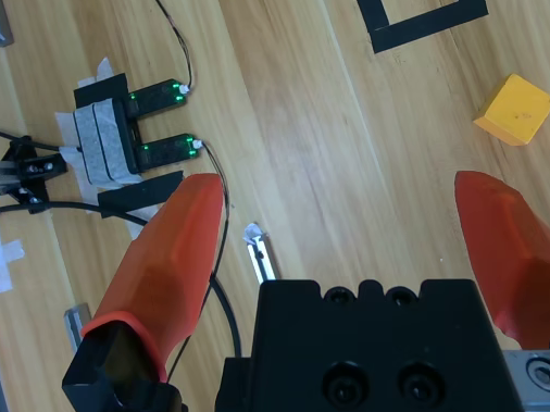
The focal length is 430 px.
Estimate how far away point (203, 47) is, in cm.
39.4
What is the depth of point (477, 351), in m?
0.071
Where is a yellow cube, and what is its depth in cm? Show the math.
Location: (516, 110)
Opposite edges: (492, 95), (538, 126)
Size in the image = sqrt((538 - 492)^2 + (126 - 95)^2) = 55 px
True size: about 4.1 cm
Depth = focal length * true size / size in the image = 430 * 4.1 / 55 = 32.1 cm
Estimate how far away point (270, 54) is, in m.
0.386
